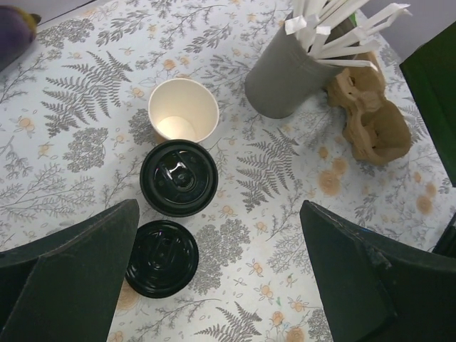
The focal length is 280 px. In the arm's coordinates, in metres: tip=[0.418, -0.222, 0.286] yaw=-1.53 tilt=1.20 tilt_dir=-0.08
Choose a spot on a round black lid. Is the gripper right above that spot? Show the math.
Round black lid: pixel (165, 256)
Where the gripper would land: (169, 236)
Gap right in the picture ≈ -0.003 m
Gap up in the picture ≈ -0.023 m
Picture right, in the arm's axes = (cos(yaw), sin(yaw)) = (cos(-1.53), sin(-1.53)) = (0.041, -0.999)
Picture up, in the arm's axes = (-sin(yaw), cos(yaw)) = (0.999, 0.041)
Move = gap right × picture right + gap up × picture up = -0.003 × (0.041, -0.999) + (-0.023) × (0.999, 0.041) = (-0.023, 0.002) m
Goal = tip + move = (0.418, -0.222) + (-0.023, 0.002) = (0.395, -0.220) m
Distance to move = √((-0.023)² + 0.002²) = 0.023 m
Lined up (within 0.02 m)? 0.023 ≥ 0.02, so no
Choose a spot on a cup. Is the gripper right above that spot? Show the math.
Cup: pixel (182, 107)
Where the gripper would land: (169, 236)
Gap right in the picture ≈ 0.007 m
Gap up in the picture ≈ 0.183 m
Picture right, in the arm's axes = (cos(yaw), sin(yaw)) = (cos(-1.53), sin(-1.53)) = (0.041, -0.999)
Picture up, in the arm's axes = (-sin(yaw), cos(yaw)) = (0.999, 0.041)
Move = gap right × picture right + gap up × picture up = 0.007 × (0.041, -0.999) + 0.183 × (0.999, 0.041) = (0.183, 0.001) m
Goal = tip + move = (0.418, -0.222) + (0.183, 0.001) = (0.601, -0.221) m
Distance to move = √(0.183² + 0.001²) = 0.183 m
Lined up (within 0.02 m)? 0.183 ≥ 0.02, so no
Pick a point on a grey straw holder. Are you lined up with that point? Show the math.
Grey straw holder: pixel (286, 75)
Where the gripper would land: (169, 236)
Gap right in the picture ≈ 0.137 m
Gap up in the picture ≈ 0.218 m
Picture right, in the arm's axes = (cos(yaw), sin(yaw)) = (cos(-1.53), sin(-1.53)) = (0.041, -0.999)
Picture up, in the arm's axes = (-sin(yaw), cos(yaw)) = (0.999, 0.041)
Move = gap right × picture right + gap up × picture up = 0.137 × (0.041, -0.999) + 0.218 × (0.999, 0.041) = (0.223, -0.128) m
Goal = tip + move = (0.418, -0.222) + (0.223, -0.128) = (0.641, -0.350) m
Distance to move = √(0.223² + (-0.128)²) = 0.257 m
Lined up (within 0.02 m)? 0.257 ≥ 0.02, so no
